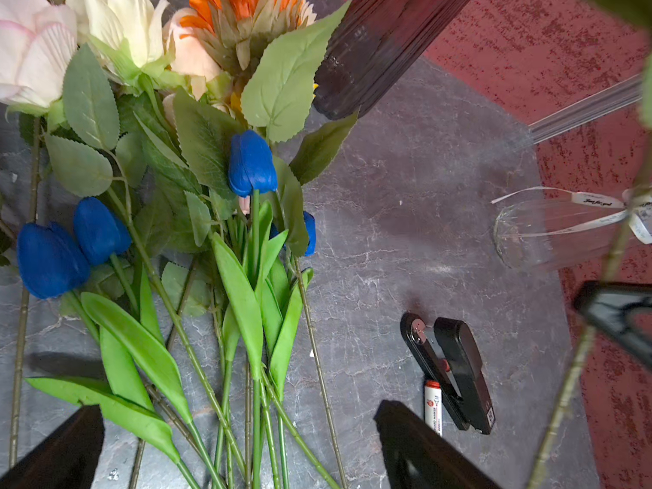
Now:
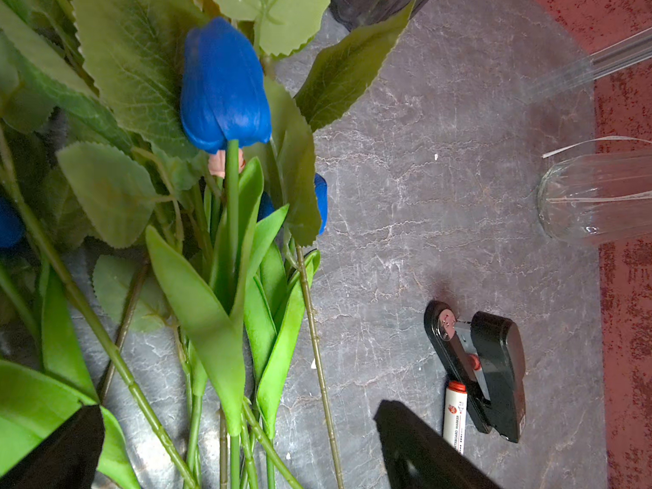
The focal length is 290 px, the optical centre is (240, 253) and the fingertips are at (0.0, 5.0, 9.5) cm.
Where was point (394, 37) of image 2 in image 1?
[347, 130]
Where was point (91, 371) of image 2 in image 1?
[161, 336]
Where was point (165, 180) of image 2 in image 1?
[215, 212]
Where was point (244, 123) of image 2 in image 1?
[263, 181]
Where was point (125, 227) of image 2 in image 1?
[195, 239]
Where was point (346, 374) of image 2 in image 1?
[338, 364]
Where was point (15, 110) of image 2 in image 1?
[129, 175]
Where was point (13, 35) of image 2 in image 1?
[153, 141]
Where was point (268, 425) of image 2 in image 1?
[278, 390]
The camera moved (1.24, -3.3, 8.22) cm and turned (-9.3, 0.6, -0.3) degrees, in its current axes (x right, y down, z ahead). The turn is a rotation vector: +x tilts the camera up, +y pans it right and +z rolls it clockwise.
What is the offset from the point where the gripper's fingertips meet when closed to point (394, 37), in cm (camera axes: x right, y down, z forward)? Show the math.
In image 1: (347, 130)
Lens distortion: small
Without the rotation = (347, 130) rotated by (9.3, -0.6, 0.3) degrees = (354, 71)
Disparity in x = 354 - 394 = -40 px
Pixels from centre = 354 - 240 = 114 px
Depth = (focal length * move right - pixels from centre * move ahead) / disparity = (290 * 1.24 - 114 * 8.22) / (-40) = (359.6 - 937.08) / (-40) = -577.48 / (-40) = 14.4 cm
Right of the camera ~ 7.7 cm
Down from the camera ~ -10.1 cm
From the fingertips = (right, down, depth) - fingertips = (7.7, -10.1, 14.4) - (0.0, 5.0, 9.5) = (7.7, -15.1, 4.9) cm
If I closed now, would that point be between the fingertips? no
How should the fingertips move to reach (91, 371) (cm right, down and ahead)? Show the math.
In image 1: (161, 336)
Lens distortion: small
Without the rotation = (161, 336) rotated by (9.3, -0.6, 0.3) degrees = (160, 287)
Disparity in y = 287 - 371 = -84 px
Pixels from centre = 287 - 253 = 34 px
Depth = (focal length * move down - pixels from centre * move ahead) / disparity = (290 * (-3.3) - 34 * 8.22) / (-84) = (-957 - 279.48) / (-84) = -1236.48 / (-84) = 14.7 cm
Right of the camera ~ -7.5 cm
Down from the camera ~ 5.6 cm
From the fingertips = (right, down, depth) - fingertips = (-7.5, 5.6, 14.7) - (0.0, 5.0, 9.5) = (-7.5, 0.6, 5.2) cm
If I closed now, would that point be between the fingertips? no
